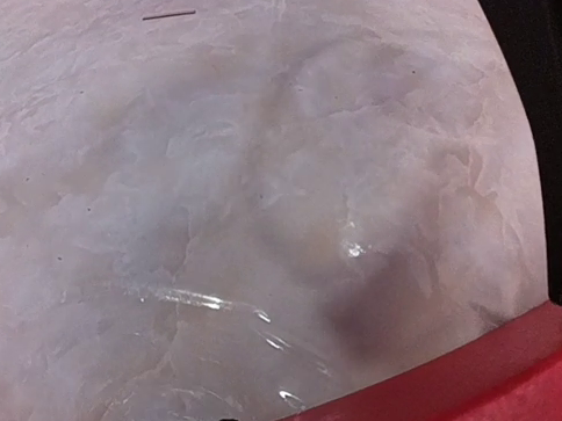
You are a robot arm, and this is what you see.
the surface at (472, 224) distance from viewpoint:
15 centimeters
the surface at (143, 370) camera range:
12 centimeters
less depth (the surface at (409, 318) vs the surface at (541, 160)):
the surface at (541, 160)
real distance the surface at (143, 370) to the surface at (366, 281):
8 centimeters
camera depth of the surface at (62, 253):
14 centimeters
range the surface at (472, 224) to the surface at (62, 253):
16 centimeters
